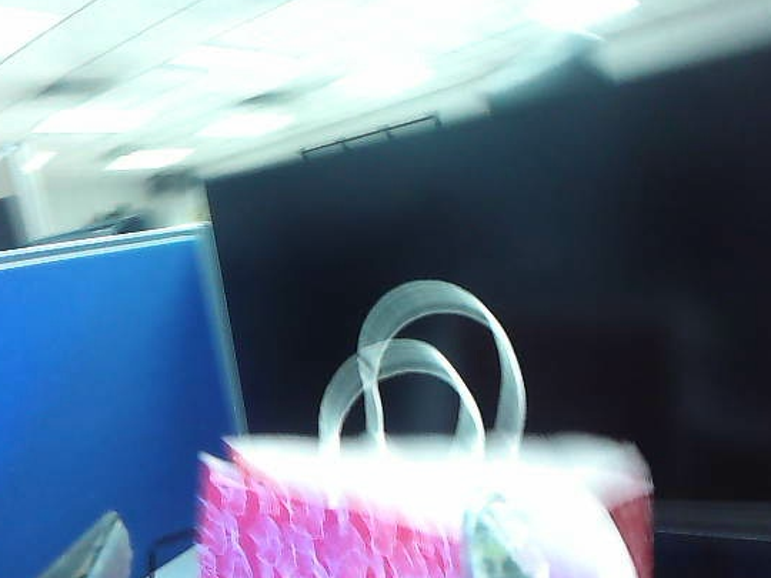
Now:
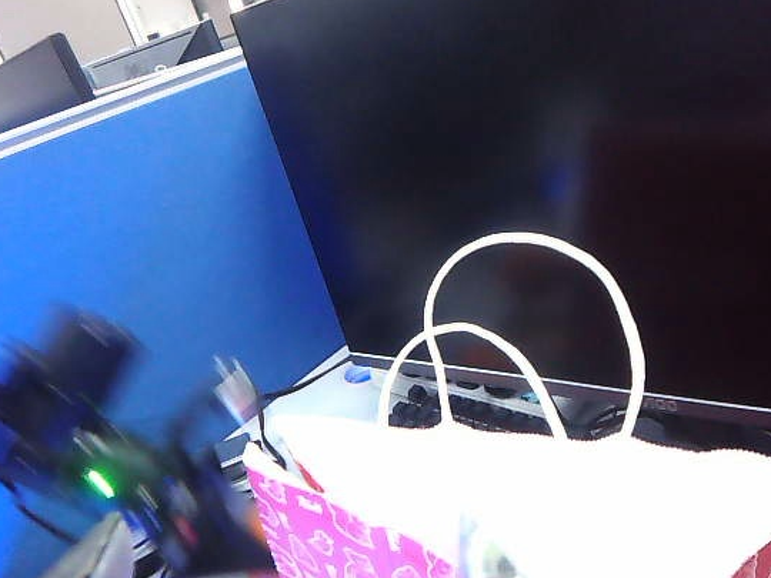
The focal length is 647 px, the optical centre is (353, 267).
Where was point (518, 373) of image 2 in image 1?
hidden
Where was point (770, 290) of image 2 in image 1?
[607, 394]
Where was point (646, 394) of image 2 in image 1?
hidden
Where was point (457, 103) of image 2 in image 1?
[378, 251]
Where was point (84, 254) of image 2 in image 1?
[6, 382]
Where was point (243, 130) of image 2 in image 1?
[173, 294]
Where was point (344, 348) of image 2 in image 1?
hidden
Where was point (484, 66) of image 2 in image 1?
[400, 224]
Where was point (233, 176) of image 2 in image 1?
[157, 332]
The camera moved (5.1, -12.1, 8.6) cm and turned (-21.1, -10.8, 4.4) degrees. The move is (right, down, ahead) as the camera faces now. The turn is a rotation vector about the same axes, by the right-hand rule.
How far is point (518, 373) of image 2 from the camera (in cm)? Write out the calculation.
In image 1: hidden, so can't triangulate
Estimated depth: about 54.9 cm
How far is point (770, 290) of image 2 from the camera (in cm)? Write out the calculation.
In image 1: (607, 394)
Lens distortion: small
Corrected for the turn = (607, 394) rotated by (21.1, 10.8, -4.4) degrees = (763, 126)
Parallax in y = 126 - 290 = -164 px
Pixels from centre = 126 - 267 = -141 px
Depth = (focal length * move down - pixels from centre * move ahead) / parallax = (647 * (-12.1) - (-141) * 8.6) / (-164) = (-7828.7 - (-1212.6)) / (-164) = -6616.1 / (-164) = 40.3 cm
